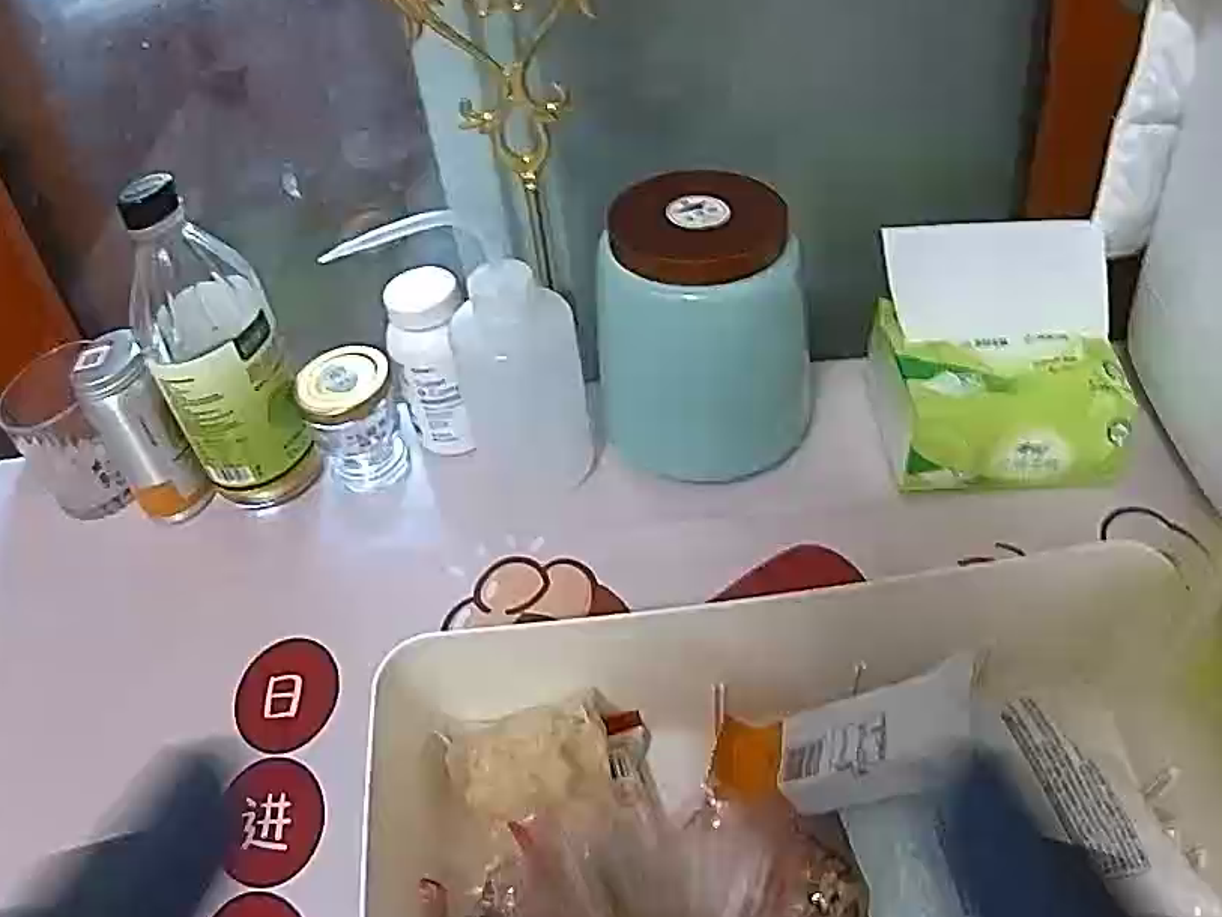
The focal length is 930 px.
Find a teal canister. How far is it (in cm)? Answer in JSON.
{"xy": [702, 341], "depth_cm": 41.7}
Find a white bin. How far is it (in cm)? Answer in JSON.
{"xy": [421, 672], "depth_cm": 34.5}
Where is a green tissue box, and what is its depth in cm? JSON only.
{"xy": [1000, 387], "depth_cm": 42.1}
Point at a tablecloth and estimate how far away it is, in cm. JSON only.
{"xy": [105, 627], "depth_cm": 47.1}
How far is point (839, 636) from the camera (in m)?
0.35
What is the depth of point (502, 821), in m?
0.33
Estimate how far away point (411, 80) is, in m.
0.44
